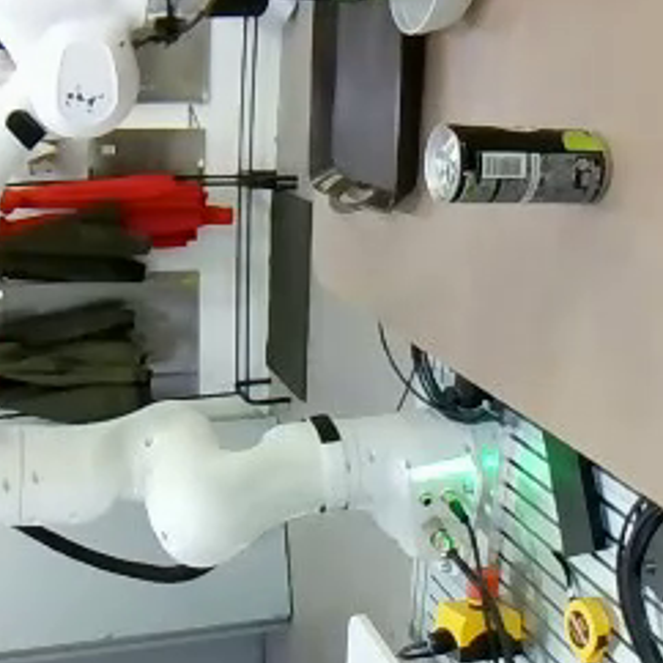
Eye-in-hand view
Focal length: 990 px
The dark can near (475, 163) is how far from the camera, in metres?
0.603 metres
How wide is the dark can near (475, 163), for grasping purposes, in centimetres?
4.7 centimetres
